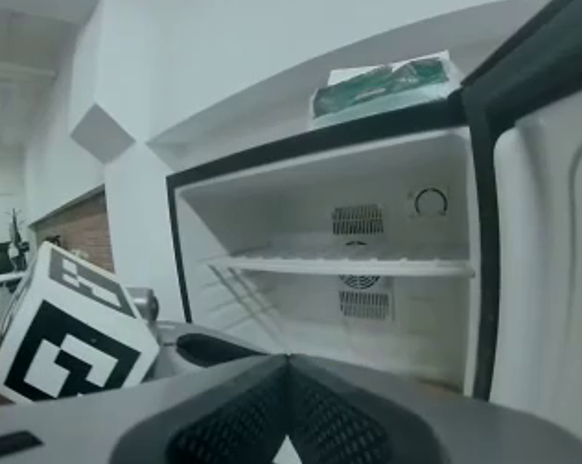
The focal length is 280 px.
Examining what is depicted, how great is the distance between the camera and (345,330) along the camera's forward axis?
0.50 meters

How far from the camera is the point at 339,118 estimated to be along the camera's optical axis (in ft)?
0.91

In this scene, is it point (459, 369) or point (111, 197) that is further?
point (111, 197)

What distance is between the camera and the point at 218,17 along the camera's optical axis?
2.115 feet

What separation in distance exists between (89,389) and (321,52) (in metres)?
0.61

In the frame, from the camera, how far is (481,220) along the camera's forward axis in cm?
13.9

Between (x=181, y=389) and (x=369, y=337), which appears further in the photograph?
(x=369, y=337)

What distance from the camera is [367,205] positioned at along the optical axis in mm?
443

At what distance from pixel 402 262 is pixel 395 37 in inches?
17.25

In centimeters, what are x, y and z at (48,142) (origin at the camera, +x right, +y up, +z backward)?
(-250.2, 90.1, -226.2)

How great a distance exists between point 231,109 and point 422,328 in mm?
724

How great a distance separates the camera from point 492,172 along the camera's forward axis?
0.400 feet

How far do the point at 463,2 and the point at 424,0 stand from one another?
0.223 ft

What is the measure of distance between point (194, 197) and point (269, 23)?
1.555 ft

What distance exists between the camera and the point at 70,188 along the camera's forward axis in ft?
5.95

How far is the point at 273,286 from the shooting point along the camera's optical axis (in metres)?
0.55

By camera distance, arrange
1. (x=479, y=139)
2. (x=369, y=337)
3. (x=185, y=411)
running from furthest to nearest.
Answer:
(x=369, y=337), (x=479, y=139), (x=185, y=411)

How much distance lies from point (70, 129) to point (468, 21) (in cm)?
144.6

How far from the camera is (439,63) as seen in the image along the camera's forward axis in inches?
9.30

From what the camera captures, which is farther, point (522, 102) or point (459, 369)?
point (459, 369)

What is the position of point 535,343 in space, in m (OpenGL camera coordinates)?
(0.114, -0.053, -0.101)

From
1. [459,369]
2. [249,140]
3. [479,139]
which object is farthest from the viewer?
[249,140]

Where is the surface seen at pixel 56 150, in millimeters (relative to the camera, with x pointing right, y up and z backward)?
(-2163, 738, -2059)
